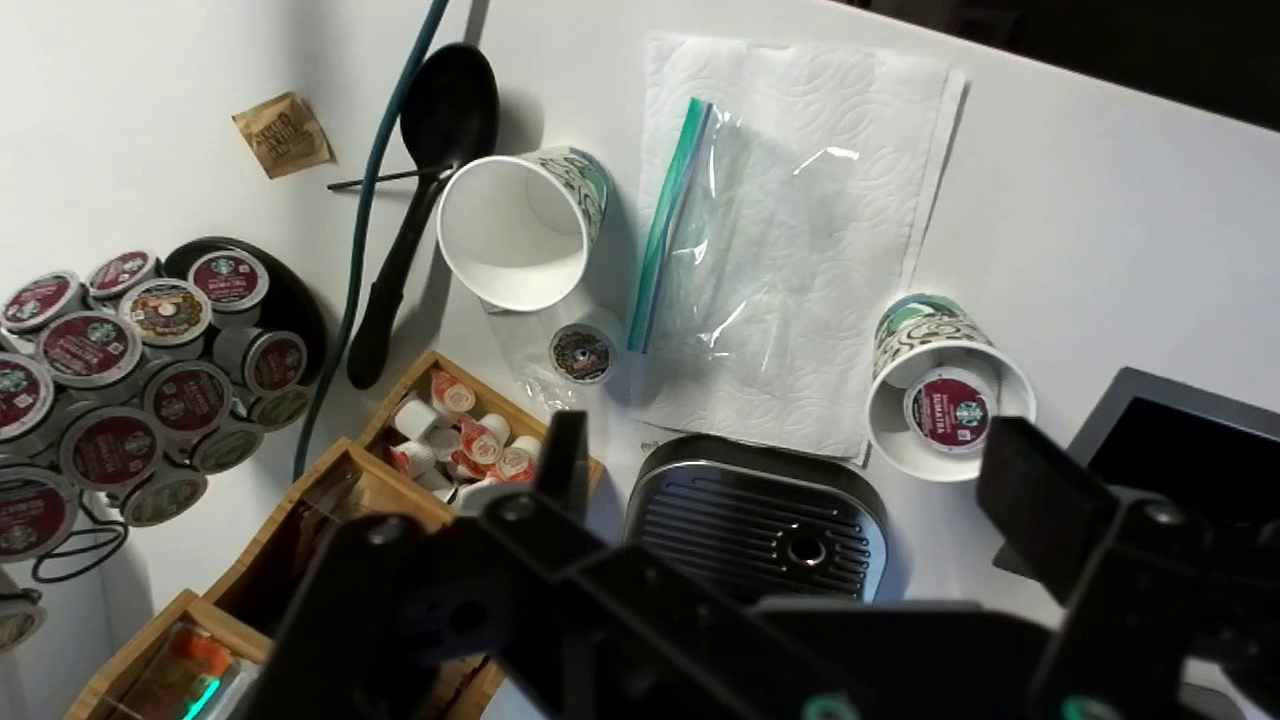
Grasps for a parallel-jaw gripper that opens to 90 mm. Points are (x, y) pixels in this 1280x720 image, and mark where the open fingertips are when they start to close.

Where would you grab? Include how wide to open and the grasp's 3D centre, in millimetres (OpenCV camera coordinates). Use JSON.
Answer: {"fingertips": [[855, 355], [997, 407]], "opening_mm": 89, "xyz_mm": [168, 12, 440]}

